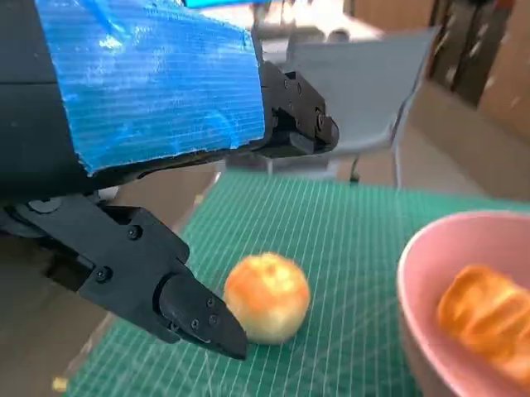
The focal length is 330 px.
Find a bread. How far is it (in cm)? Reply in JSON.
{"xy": [266, 287], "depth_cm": 26.9}
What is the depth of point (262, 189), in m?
0.472
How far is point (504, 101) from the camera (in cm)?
214.3
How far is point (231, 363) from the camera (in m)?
0.264
